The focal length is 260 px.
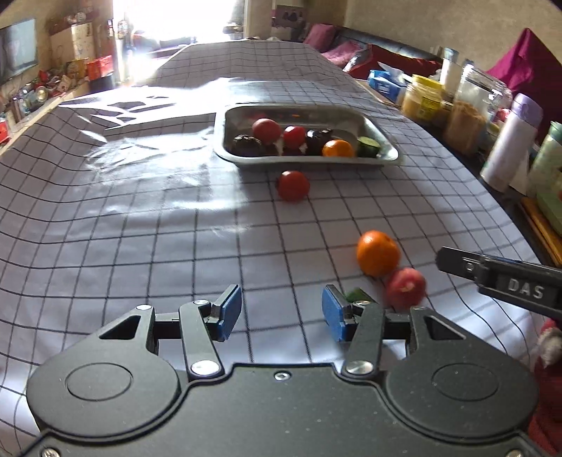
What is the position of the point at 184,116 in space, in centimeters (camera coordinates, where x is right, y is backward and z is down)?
(-17.1, -40.2, -19.4)

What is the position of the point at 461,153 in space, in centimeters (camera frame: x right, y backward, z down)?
(37.7, -44.7, -15.9)

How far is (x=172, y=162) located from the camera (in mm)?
323

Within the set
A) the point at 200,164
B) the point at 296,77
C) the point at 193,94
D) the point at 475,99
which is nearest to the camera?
the point at 200,164

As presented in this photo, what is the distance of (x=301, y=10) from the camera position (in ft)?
10.197

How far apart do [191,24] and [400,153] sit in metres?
4.622

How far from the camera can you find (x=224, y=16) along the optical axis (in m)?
3.171

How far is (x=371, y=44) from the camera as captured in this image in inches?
32.60

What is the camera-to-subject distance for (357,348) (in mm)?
69

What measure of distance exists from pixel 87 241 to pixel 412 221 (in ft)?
1.197

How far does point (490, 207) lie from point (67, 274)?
0.564 metres

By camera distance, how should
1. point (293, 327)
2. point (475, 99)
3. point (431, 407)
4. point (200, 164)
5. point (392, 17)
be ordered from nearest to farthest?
point (431, 407)
point (293, 327)
point (200, 164)
point (475, 99)
point (392, 17)

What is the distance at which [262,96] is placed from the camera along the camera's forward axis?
1.570 ft

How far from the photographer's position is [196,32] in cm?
327.4

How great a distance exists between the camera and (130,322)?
0.078 m

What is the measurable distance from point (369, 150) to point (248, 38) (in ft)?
12.861

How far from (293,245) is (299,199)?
61mm

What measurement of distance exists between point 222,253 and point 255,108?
27.3 cm

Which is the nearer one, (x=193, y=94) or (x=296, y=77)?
(x=193, y=94)

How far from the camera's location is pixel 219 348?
0.171 m

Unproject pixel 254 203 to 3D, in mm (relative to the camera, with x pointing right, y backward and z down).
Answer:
(-32, -278, -27)

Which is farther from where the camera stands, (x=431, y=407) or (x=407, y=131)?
(x=407, y=131)

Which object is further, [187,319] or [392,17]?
[392,17]
